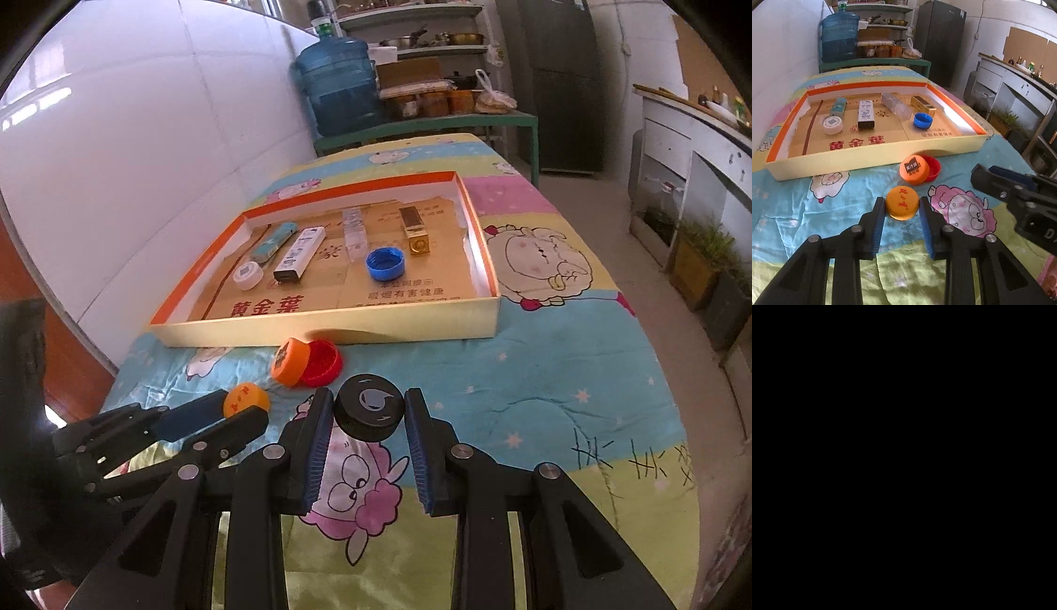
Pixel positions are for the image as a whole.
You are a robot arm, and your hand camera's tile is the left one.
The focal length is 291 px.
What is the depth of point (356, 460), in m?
0.136
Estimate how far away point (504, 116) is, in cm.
72.2
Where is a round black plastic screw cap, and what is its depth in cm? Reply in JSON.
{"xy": [370, 412], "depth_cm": 11.6}
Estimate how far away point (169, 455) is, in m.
0.156
